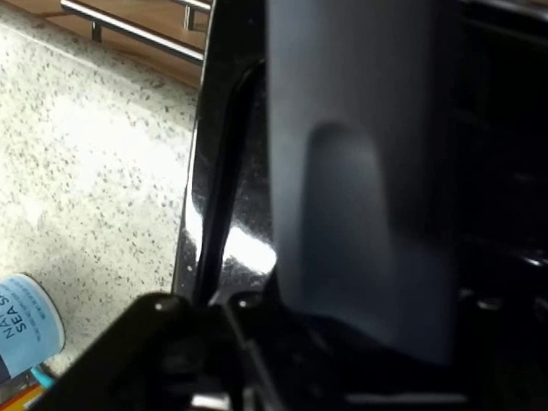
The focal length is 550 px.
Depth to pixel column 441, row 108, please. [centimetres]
Approximately 11.2 cm.
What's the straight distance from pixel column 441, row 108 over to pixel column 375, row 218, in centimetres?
Approximately 2.7 cm.
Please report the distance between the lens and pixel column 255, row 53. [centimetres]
Approximately 19.5 cm.
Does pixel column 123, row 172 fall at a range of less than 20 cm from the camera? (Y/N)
N.
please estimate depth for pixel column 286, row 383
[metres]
Approximately 0.098 m.
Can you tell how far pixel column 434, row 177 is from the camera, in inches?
Approximately 4.6 in.
